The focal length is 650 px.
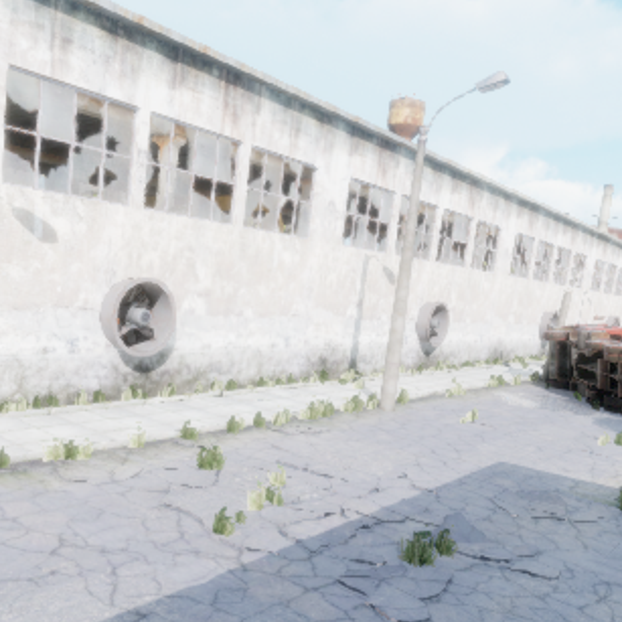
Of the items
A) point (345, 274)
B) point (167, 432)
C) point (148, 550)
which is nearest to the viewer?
point (148, 550)

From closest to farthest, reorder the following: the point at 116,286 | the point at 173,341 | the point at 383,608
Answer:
the point at 383,608 → the point at 116,286 → the point at 173,341

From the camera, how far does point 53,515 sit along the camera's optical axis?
9.46 m

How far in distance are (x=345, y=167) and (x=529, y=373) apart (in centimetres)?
1847

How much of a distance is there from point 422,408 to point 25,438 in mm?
13501

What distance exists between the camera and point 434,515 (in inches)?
455

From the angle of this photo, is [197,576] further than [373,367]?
No

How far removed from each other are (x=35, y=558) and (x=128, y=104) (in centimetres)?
1280

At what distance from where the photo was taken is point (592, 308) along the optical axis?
5633 cm

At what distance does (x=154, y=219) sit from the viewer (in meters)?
18.4

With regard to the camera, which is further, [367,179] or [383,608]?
[367,179]

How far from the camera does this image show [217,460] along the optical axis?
1267 centimetres

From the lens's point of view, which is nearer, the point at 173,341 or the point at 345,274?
the point at 173,341

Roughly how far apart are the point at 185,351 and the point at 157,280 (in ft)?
9.73

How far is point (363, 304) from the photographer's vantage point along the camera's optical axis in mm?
27699

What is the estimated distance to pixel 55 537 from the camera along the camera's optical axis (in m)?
8.71

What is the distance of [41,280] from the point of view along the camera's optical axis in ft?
51.6

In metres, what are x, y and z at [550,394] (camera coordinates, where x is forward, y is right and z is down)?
(29.77, 10.66, 3.85)

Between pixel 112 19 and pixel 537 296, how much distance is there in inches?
1393

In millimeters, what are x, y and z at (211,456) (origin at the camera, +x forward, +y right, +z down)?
(12493, -1983, 2903)

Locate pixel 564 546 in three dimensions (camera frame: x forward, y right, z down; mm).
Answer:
(10968, 4242, 3998)

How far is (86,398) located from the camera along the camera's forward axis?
1681cm

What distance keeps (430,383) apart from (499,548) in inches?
717
